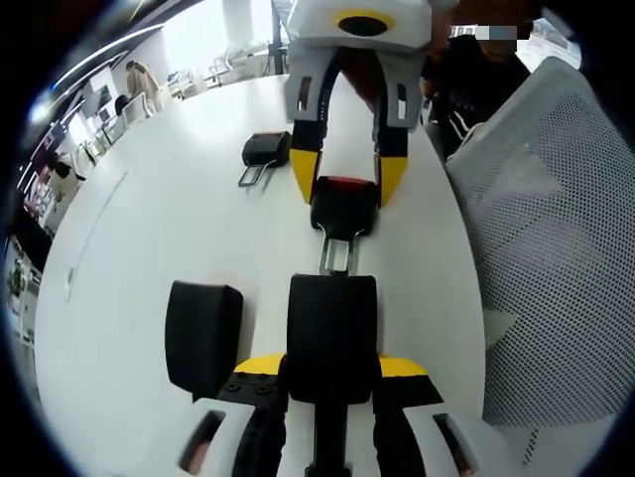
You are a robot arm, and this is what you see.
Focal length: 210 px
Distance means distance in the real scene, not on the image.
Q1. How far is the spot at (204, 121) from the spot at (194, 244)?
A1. approx. 0.288 meters

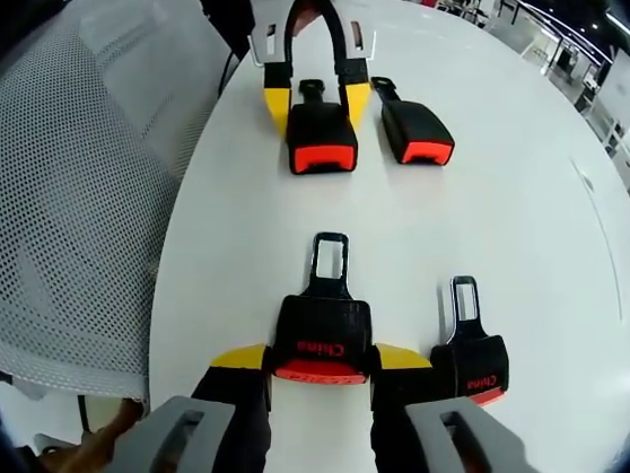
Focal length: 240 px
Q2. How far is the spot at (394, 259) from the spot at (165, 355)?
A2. approx. 0.164 meters

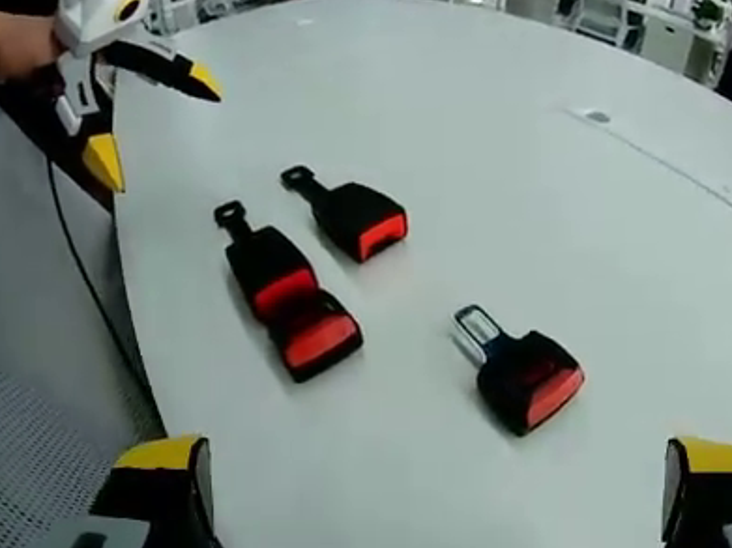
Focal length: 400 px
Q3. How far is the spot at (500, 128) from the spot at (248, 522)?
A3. approx. 0.499 meters

